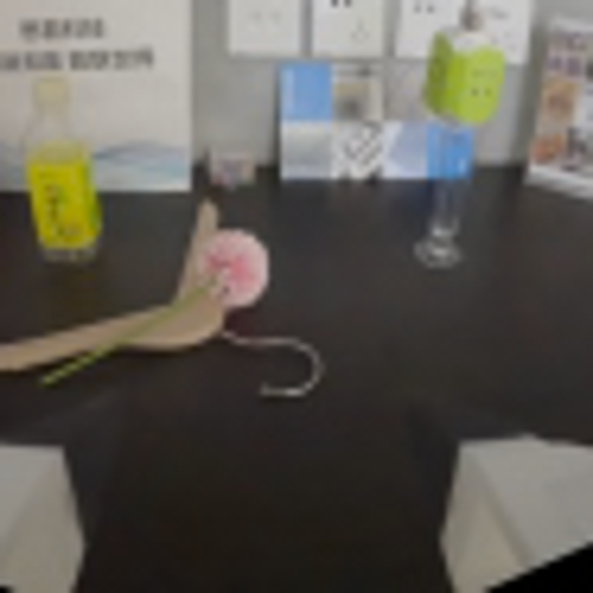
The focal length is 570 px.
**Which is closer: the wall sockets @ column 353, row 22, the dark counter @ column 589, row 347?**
the dark counter

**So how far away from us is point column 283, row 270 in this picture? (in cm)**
approximately 50.5 cm

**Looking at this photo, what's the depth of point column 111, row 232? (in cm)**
approximately 53.5 cm

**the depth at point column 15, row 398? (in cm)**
approximately 35.3 cm

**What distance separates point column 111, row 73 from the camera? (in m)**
approximately 0.512 m

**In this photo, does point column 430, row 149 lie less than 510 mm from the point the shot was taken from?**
no

